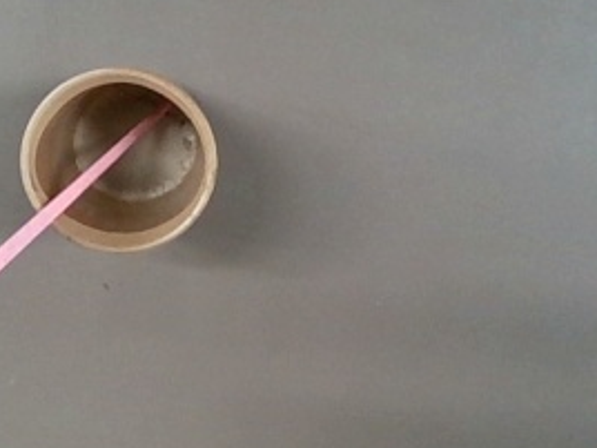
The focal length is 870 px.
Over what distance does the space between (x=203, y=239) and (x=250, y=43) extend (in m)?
0.115

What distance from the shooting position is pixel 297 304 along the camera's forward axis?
0.512 meters

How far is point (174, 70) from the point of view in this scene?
1.581ft

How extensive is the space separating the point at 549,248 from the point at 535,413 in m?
0.102

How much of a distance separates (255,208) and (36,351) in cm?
15.5

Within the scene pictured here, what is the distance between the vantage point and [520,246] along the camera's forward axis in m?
0.521

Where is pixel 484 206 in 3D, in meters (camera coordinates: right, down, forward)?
(0.106, -0.010, 0.515)

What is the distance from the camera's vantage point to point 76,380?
505 mm

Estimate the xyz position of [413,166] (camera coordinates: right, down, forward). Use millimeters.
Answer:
(64, -33, 506)

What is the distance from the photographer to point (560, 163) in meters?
0.516

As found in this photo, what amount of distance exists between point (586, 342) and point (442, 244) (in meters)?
0.108

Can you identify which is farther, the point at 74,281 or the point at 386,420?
the point at 386,420

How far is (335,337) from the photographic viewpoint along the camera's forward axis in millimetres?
518

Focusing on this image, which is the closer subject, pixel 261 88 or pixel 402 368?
pixel 261 88

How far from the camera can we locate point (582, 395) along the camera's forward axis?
0.541 meters

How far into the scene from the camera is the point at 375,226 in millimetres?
510
